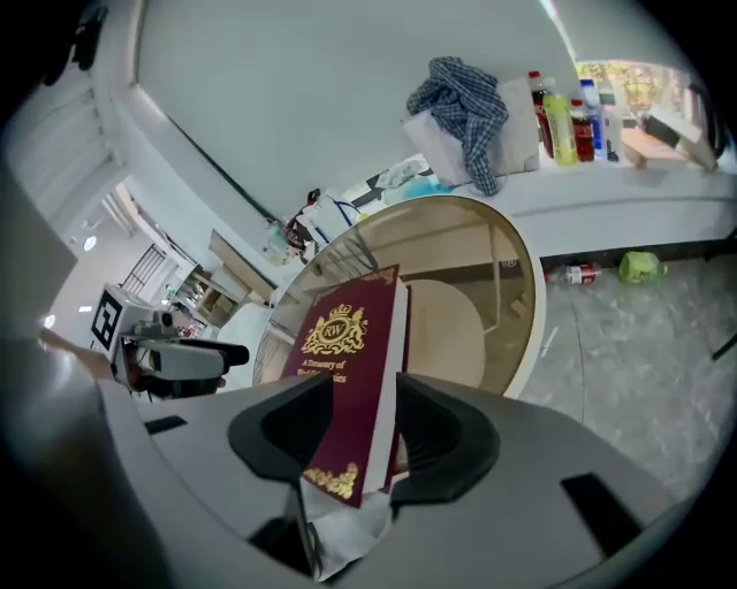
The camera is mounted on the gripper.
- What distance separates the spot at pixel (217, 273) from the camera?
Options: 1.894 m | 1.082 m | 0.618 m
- 1.894 m
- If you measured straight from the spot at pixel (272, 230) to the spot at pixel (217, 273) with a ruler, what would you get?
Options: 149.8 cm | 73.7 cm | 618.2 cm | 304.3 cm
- 149.8 cm
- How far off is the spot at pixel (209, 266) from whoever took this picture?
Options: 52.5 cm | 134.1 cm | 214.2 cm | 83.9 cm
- 214.2 cm
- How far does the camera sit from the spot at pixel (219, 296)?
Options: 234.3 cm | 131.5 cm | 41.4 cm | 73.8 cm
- 234.3 cm
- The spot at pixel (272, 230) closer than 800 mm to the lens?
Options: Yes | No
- No
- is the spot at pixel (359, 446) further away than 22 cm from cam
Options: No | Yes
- No
